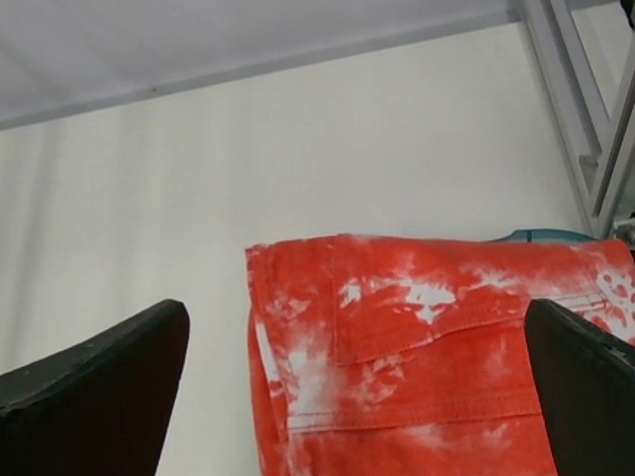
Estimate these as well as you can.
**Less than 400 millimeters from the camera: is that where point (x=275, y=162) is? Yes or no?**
no

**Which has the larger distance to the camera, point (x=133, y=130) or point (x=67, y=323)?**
point (x=133, y=130)

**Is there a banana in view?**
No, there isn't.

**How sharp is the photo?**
The photo is a little soft, but the main shapes and seams are still clear.

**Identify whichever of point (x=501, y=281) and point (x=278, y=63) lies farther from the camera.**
point (x=278, y=63)

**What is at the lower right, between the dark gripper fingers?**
It is a piece of folded fabric, red with pale faded patches and stitched seams.

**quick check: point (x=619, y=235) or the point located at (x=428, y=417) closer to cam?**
the point located at (x=428, y=417)

